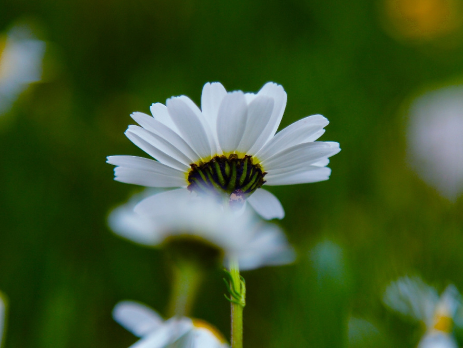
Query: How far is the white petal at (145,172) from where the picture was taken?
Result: approx. 129 mm
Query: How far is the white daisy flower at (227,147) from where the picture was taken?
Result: approx. 135 mm
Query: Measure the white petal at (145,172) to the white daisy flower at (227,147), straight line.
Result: approx. 16 mm
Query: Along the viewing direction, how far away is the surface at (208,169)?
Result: approx. 136 mm
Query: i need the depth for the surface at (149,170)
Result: approx. 130 mm
